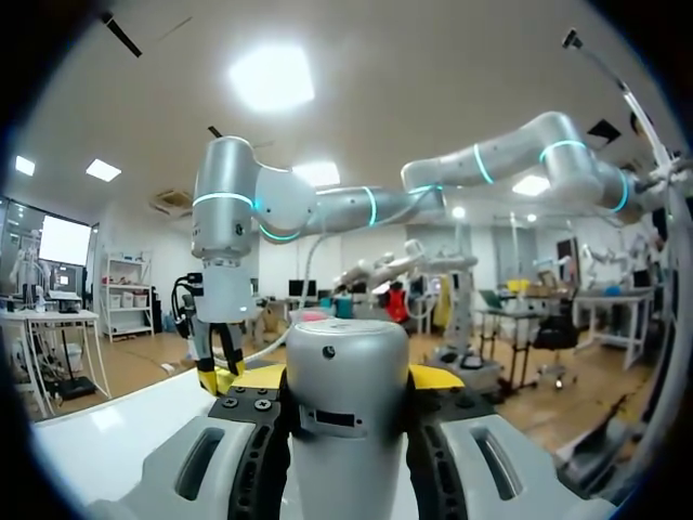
The z-distance from the camera to point x=172, y=165 is 2.2 meters.
The z-distance from the camera to point x=275, y=160 is 2.7 meters.
The z-distance from the camera to point x=537, y=199 is 3.5 meters.
The z-distance from the camera to point x=239, y=120 is 1.8 meters.
The z-distance from the camera to point x=273, y=317 is 3.5 meters.
The z-distance from the camera to point x=338, y=304 is 1.8 meters.
The z-distance from the camera to point x=218, y=233 is 0.3 meters.
